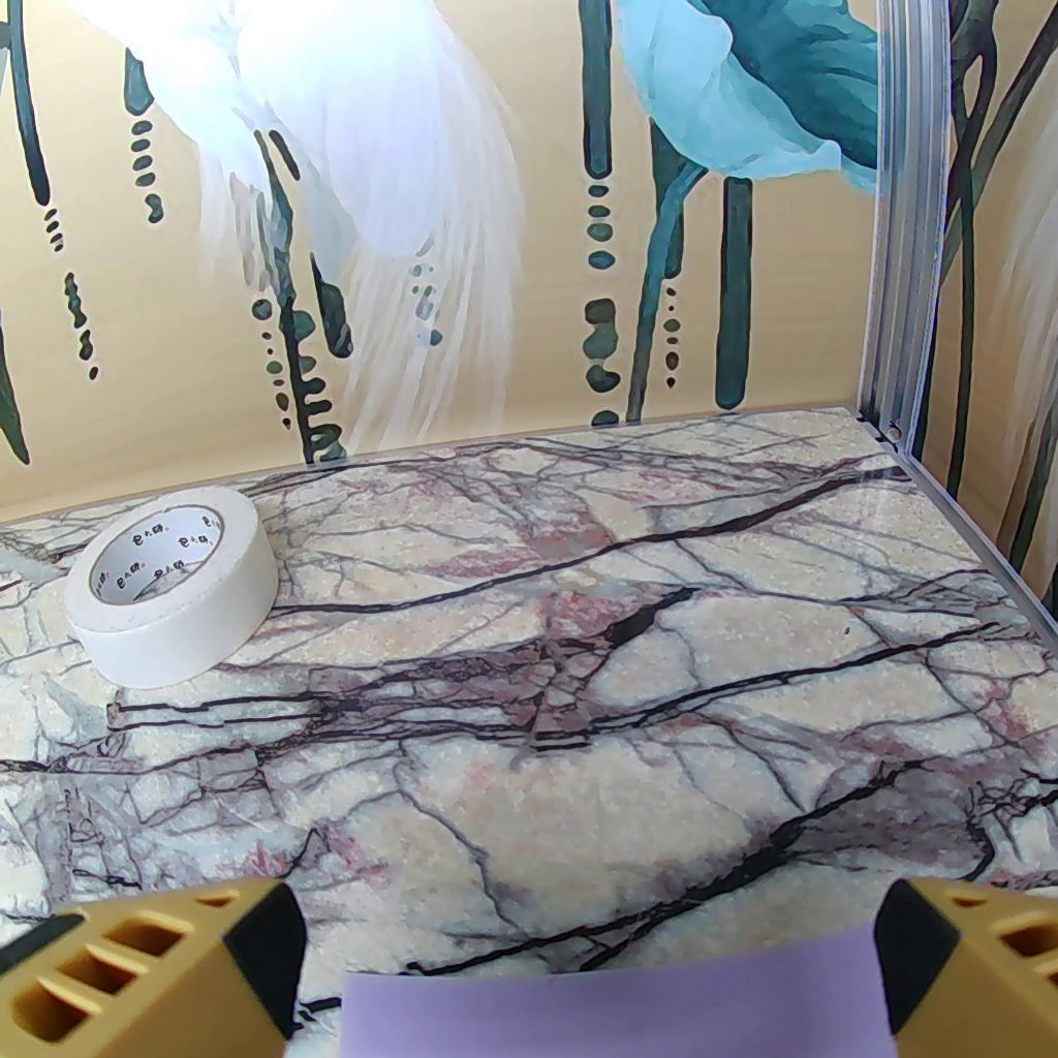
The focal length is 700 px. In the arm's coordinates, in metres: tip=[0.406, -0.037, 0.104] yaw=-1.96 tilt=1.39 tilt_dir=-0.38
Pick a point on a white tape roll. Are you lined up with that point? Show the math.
White tape roll: at (169, 600)
Spot straight below the gripper: (625, 1023)
Error right in the picture ≈ -0.192 m
Error up in the picture ≈ 0.145 m
Picture right, in the arm's axes = (cos(yaw), sin(yaw)) = (cos(-1.96), sin(-1.96)) = (-0.379, -0.925)
Picture up, in the arm's axes = (-sin(yaw), cos(yaw)) = (0.925, -0.379)
Move = error right · picture right + error up · picture up = -0.192 · (-0.379, -0.925) + 0.145 · (0.925, -0.379) = (0.207, 0.123) m
Goal = tip + move = (0.406, -0.037) + (0.207, 0.123) = (0.613, 0.086) m
Distance to move = √(0.207² + 0.123²) = 0.241 m
Lined up (within 0.02 m)? 0.241 ≥ 0.02, so no
